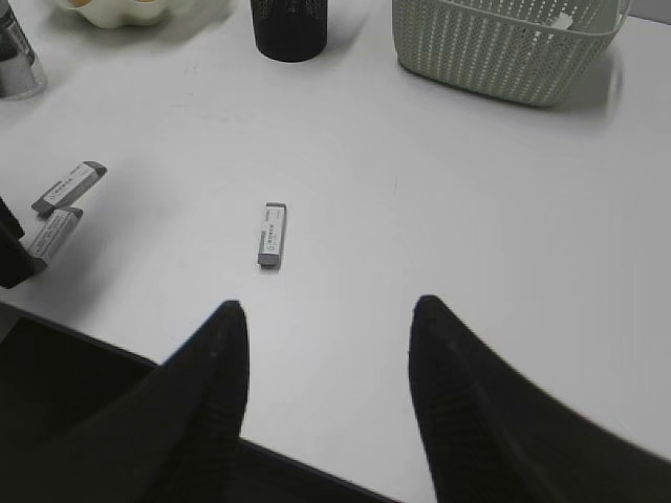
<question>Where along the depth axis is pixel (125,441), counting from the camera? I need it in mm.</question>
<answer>Maybe 67 mm.</answer>
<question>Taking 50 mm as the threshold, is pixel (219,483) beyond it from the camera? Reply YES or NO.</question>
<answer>YES</answer>
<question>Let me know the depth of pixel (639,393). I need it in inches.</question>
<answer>Depth: 12.9 in.</answer>
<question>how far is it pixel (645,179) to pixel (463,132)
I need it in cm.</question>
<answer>About 15.4 cm, straight-line.</answer>
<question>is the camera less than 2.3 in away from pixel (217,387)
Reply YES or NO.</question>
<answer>NO</answer>
